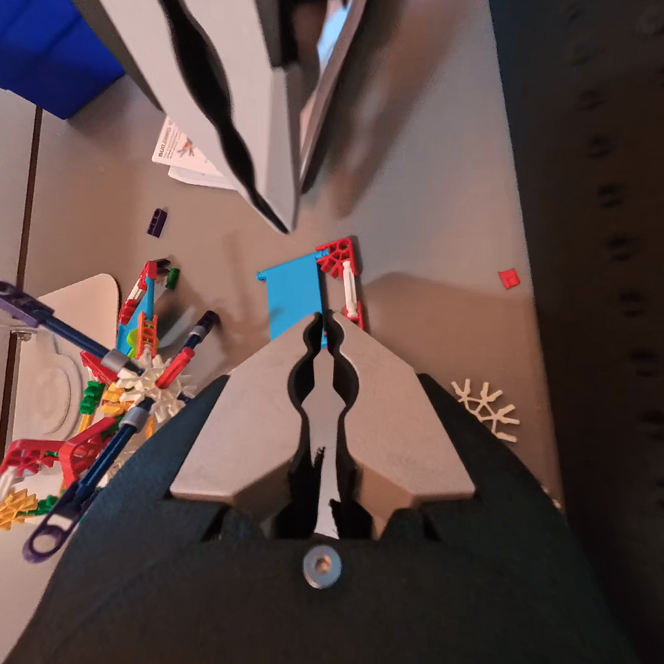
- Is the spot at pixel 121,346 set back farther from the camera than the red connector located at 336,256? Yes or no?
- yes
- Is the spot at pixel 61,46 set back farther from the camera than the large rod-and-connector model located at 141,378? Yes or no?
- yes
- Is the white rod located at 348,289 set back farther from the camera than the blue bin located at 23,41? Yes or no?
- no
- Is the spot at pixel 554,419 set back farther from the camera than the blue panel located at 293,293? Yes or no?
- no
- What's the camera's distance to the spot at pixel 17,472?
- The distance between the lens and the spot at pixel 17,472 is 0.167 m.
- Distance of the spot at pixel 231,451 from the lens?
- The camera is separated from the spot at pixel 231,451 by 0.070 m.
